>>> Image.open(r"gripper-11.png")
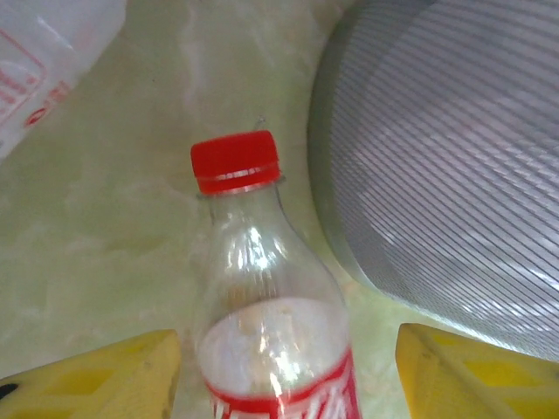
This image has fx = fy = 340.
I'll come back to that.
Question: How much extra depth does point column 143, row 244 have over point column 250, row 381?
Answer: About 2.9 centimeters.

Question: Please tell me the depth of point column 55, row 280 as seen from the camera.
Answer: About 11.9 centimeters.

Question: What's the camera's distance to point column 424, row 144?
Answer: About 12.9 centimeters.

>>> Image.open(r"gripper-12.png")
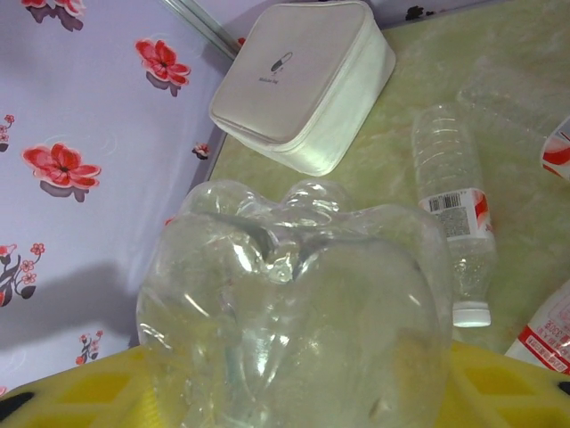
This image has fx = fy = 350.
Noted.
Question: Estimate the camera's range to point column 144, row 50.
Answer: About 65.3 centimeters.

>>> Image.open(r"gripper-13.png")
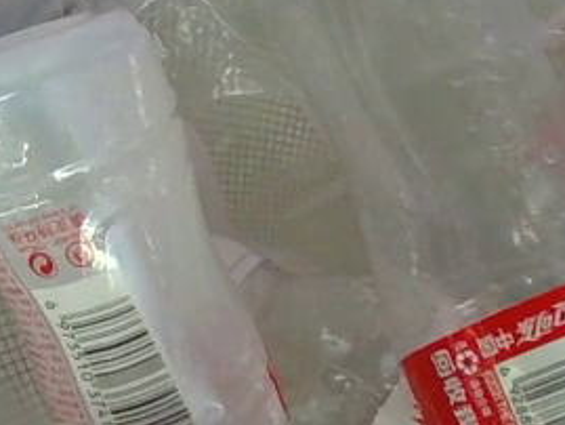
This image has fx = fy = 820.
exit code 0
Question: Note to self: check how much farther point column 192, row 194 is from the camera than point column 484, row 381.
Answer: About 3.4 centimeters.

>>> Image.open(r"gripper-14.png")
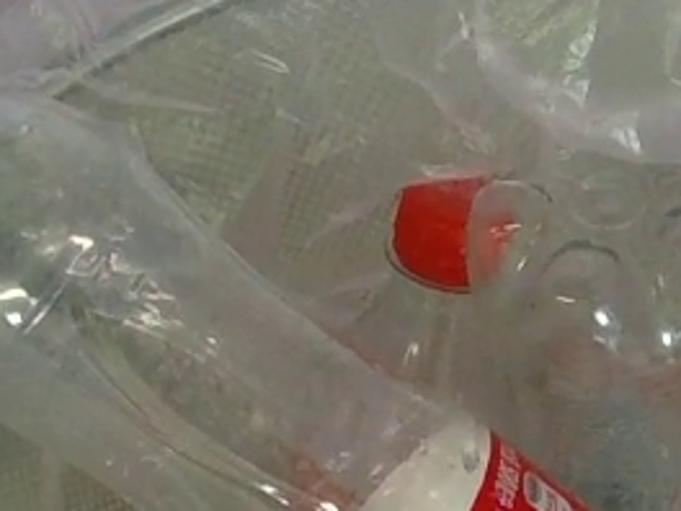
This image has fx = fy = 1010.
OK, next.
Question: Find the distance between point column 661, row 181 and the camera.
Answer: About 20.4 centimeters.

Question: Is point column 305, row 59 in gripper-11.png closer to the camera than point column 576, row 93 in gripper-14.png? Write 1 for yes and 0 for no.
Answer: 1

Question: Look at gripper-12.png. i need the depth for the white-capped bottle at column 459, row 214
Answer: About 32.0 centimeters.

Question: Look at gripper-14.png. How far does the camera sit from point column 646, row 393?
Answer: About 21.6 centimeters.

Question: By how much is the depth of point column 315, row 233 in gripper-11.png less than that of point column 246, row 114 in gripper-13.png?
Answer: 6.9 centimeters.

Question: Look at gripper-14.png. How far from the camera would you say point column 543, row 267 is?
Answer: About 22.4 centimeters.

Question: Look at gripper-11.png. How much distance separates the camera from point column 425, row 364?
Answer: About 7.6 centimeters.

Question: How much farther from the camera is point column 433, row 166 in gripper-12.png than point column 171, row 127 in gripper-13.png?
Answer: 18.0 centimeters.

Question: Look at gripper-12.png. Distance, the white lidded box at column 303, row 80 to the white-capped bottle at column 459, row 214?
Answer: About 27.3 centimeters.

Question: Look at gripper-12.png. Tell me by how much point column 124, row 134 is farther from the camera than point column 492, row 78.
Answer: About 24.9 centimeters.

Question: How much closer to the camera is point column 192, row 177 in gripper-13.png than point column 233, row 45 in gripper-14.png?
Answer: 3.5 centimeters.

